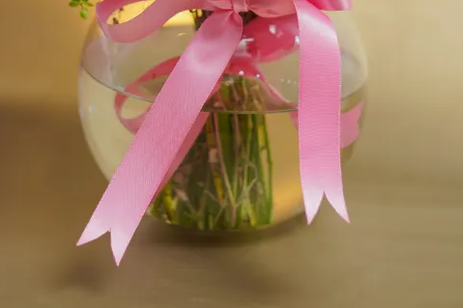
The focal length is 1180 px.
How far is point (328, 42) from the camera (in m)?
0.673
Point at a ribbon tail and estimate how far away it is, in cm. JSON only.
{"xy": [163, 131], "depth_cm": 67.7}
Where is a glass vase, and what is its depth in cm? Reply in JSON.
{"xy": [234, 122], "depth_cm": 73.4}
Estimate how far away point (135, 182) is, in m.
0.676
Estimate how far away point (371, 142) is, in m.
0.930
